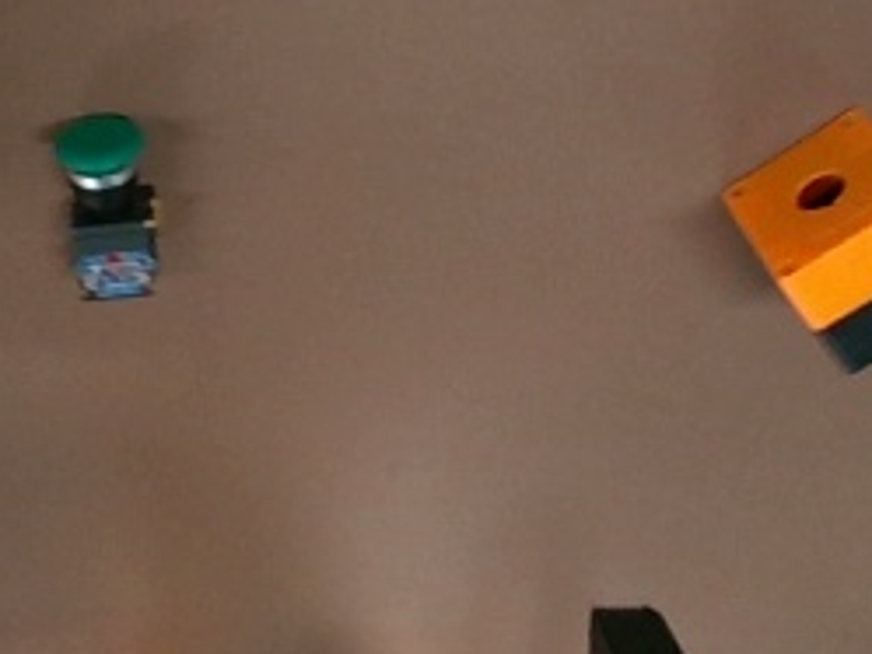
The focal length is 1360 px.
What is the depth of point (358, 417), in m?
0.68
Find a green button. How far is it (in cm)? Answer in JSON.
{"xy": [99, 145], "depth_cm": 57.9}
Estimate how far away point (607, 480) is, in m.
0.71
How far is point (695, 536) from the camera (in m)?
0.73
